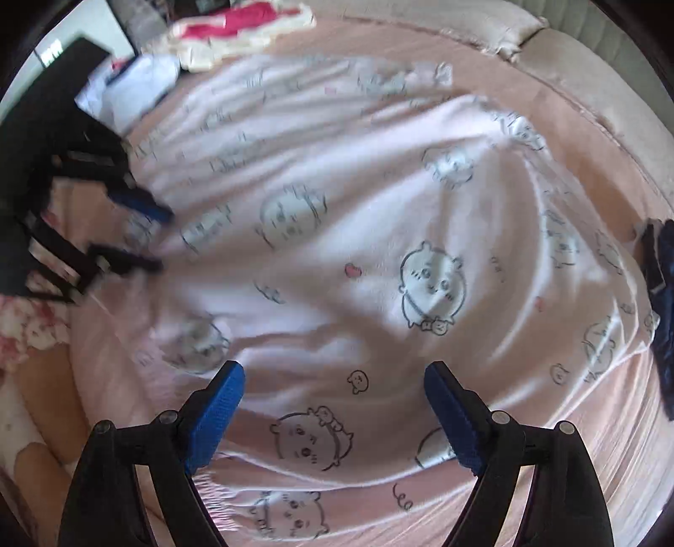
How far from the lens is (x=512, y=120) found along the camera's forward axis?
0.175 m

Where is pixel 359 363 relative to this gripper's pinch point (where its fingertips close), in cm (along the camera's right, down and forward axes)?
(1.1, 0.1, 0.4)

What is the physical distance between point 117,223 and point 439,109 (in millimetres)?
322

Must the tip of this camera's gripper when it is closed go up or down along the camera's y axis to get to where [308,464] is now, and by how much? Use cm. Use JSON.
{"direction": "down", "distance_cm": 5.4}

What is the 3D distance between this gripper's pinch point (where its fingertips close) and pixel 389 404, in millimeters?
34

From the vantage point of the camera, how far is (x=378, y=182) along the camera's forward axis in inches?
6.36

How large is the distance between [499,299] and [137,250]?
26.5 centimetres

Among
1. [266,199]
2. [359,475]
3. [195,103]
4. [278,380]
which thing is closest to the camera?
[359,475]

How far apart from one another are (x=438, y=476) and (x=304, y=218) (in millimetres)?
172

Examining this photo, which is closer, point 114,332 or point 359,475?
point 359,475

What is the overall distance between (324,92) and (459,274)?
20.7cm

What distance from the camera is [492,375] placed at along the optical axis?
0.388ft

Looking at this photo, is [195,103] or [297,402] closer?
[297,402]

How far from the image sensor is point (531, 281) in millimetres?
130

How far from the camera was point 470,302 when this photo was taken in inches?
5.22

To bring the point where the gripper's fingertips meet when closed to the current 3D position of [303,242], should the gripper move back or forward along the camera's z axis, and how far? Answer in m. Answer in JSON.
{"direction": "forward", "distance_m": 0.026}

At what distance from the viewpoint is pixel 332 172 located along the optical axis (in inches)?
6.57

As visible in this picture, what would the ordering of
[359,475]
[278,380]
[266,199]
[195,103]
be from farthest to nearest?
[195,103] > [266,199] > [278,380] > [359,475]

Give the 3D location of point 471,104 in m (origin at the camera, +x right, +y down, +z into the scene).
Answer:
(0.132, -0.185, 0.182)

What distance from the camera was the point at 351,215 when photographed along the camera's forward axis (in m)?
0.156

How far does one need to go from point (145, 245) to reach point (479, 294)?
0.242 metres

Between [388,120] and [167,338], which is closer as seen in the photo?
[167,338]

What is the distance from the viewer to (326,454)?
117 millimetres

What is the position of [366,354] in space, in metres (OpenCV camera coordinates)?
(0.016, 0.033, 0.134)

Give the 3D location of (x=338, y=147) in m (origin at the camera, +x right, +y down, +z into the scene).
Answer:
(0.001, -0.107, 0.173)

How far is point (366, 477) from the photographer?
107mm

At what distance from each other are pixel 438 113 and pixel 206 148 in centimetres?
21.1
